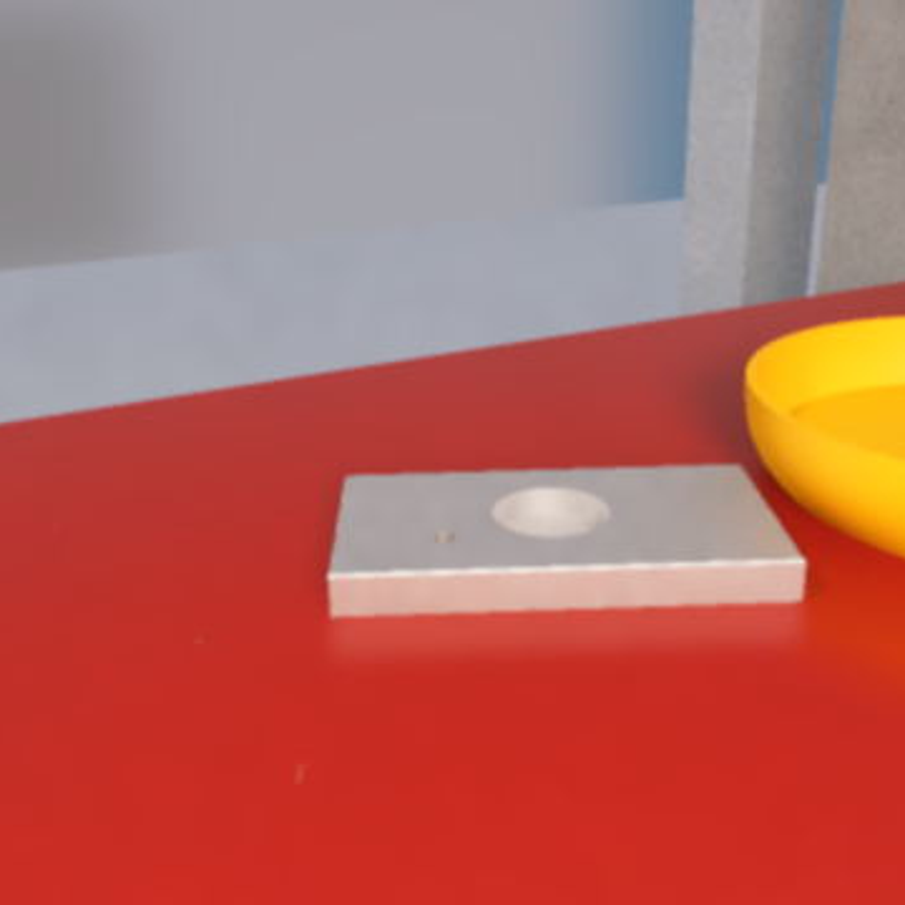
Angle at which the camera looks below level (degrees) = 21 degrees
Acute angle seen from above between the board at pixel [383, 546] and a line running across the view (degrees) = 1 degree
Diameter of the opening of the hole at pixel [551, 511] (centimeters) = 3 cm
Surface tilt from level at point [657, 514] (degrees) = 0 degrees
